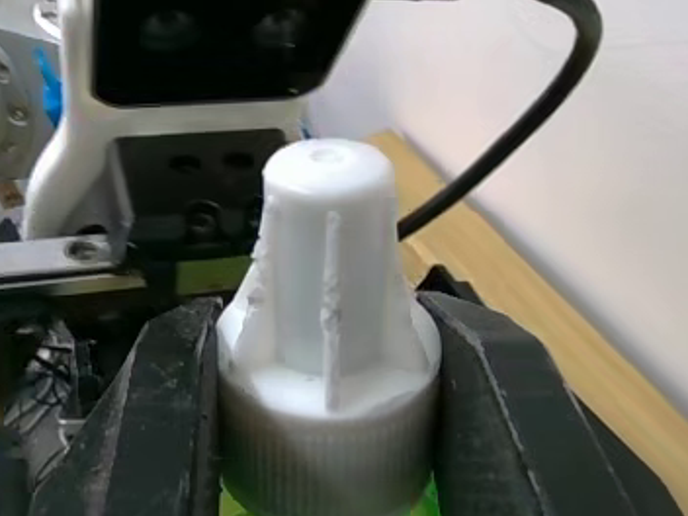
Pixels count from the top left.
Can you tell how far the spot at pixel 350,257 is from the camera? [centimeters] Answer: Approximately 7.7 centimeters.
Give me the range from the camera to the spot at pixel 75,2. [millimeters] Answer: Depth: 109 millimeters.
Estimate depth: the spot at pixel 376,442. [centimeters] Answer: 8.1 centimeters, roughly.
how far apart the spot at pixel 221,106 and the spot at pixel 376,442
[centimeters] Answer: Looks like 7.7 centimeters.
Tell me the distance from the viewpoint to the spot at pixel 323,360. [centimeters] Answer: The camera is 8.0 centimeters from the spot at pixel 323,360.
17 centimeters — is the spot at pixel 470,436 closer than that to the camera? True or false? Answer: True.
